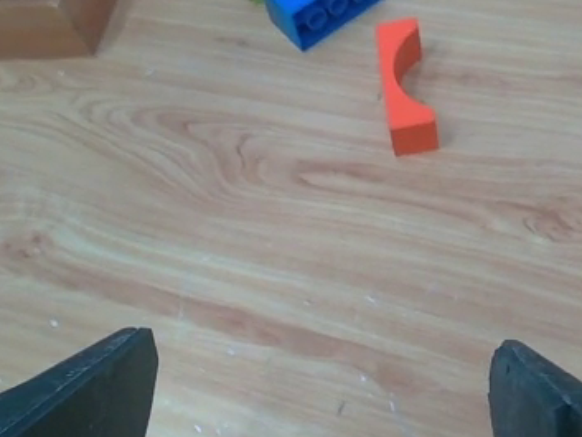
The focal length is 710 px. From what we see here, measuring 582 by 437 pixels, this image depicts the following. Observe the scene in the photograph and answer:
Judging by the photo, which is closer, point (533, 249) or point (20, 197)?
point (533, 249)

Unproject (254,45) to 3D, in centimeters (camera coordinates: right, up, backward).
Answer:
(-2.2, 10.9, -45.8)

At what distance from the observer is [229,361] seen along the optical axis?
35.1cm

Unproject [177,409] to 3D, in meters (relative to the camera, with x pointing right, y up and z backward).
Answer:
(-0.055, -0.094, -0.345)

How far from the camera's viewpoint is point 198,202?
0.407 m

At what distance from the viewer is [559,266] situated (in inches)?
13.05

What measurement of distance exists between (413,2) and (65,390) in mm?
386

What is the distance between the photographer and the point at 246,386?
1.122 feet

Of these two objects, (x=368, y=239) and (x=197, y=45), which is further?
(x=197, y=45)

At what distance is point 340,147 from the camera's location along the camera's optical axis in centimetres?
40.1

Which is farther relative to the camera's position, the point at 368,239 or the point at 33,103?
the point at 33,103

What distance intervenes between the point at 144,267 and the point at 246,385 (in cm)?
9.4

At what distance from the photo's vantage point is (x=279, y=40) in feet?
1.494

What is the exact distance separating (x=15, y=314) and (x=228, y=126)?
0.160m

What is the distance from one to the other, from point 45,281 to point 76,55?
0.552ft

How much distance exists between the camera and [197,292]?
37.6 centimetres

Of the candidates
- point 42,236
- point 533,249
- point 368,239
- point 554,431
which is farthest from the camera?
point 42,236

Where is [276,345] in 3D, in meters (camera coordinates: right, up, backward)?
(-0.007, -0.063, -0.349)

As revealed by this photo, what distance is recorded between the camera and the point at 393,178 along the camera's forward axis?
0.382m

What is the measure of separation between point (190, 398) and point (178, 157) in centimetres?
14.8

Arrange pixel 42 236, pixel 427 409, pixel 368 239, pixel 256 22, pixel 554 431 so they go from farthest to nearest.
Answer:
pixel 256 22, pixel 42 236, pixel 368 239, pixel 427 409, pixel 554 431

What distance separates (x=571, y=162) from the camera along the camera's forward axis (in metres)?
0.359

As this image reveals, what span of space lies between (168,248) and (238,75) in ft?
0.403
